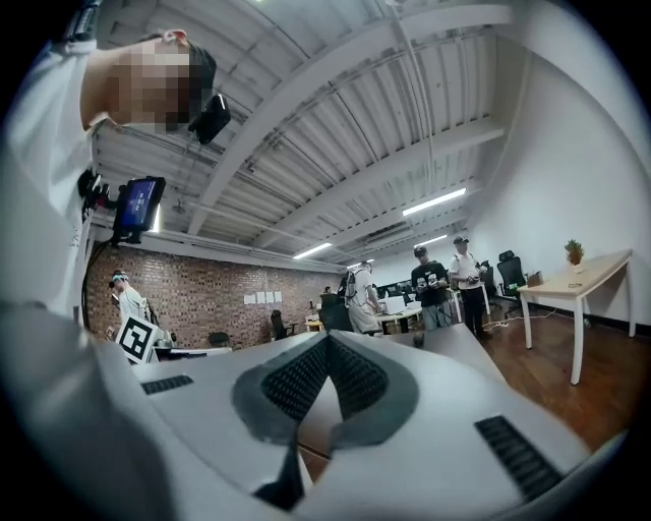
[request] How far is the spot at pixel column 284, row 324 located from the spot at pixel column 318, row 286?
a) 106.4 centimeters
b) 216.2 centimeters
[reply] b)
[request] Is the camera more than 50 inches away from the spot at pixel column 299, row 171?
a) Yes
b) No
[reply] a)
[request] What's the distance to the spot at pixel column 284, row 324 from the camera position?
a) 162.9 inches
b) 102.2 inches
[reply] a)
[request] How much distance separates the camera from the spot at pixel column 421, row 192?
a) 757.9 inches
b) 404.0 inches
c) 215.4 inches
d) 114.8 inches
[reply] d)
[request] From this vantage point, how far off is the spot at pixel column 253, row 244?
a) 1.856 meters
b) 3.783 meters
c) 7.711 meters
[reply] b)
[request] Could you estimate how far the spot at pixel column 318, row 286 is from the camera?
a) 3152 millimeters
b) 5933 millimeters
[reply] b)
